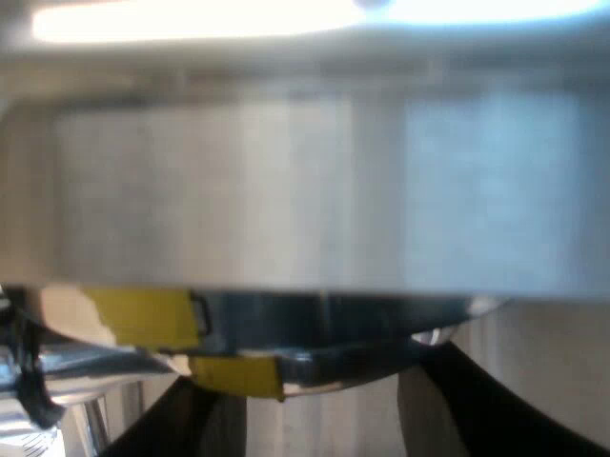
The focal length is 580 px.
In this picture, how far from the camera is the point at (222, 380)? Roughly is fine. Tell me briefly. It's roughly 3 inches from the lens.
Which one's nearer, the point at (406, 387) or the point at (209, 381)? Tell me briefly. I'd say the point at (209, 381).
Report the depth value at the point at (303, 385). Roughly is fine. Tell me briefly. Maybe 3 inches.
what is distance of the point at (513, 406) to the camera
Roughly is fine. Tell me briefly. 3 inches, roughly.
